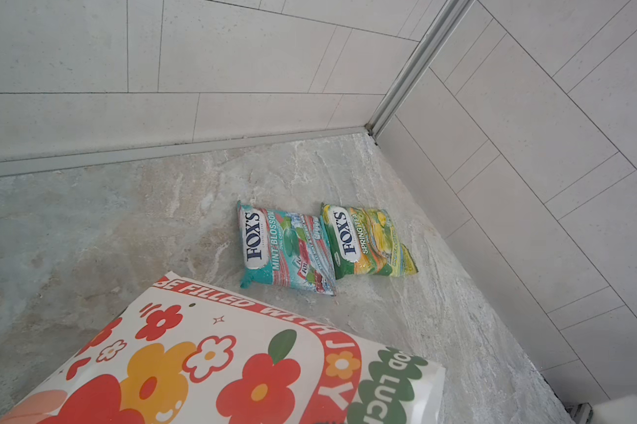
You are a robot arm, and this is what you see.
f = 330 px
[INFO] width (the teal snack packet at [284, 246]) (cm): 14.3
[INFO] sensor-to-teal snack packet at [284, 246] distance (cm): 50.8
